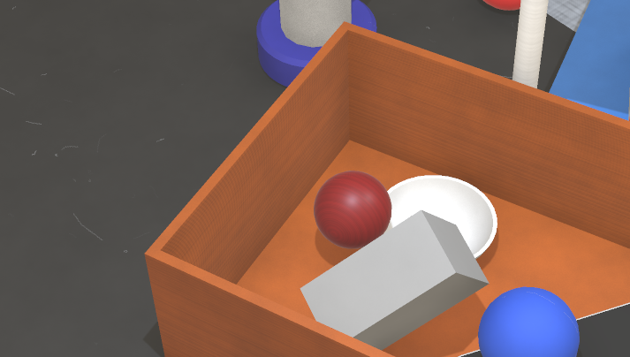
Question: How far into the scene is the point at (x=246, y=277), counting from the camera?
Answer: 963mm

Question: How far from the block at (x=397, y=282) is the point at (x=136, y=233)?
Answer: 251mm

Question: the depth at the block at (x=397, y=282)?
Answer: 839mm

Question: What's nearer the camera in this picture, the ball at (x=528, y=337) or the point at (x=311, y=21)?
Answer: The ball at (x=528, y=337)

